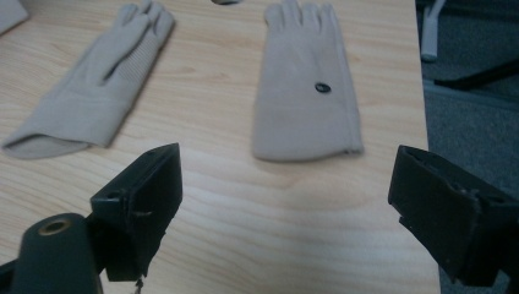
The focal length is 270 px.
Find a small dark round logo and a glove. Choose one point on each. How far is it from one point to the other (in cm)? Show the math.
Small dark round logo: at (323, 88), depth ~ 23.6 cm
Glove: at (307, 125), depth ~ 21.2 cm
Difference across the image ~ 3.9 cm
Depth difference = 23.6 - 21.2 = 2.4 cm
Total distance = sqrt(difference across the image**2 + depth difference**2) = sqrt(3.9**2 + 2.4**2) = 4.6 cm
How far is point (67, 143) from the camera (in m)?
0.220
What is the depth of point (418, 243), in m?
0.167
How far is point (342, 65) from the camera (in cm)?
26.0
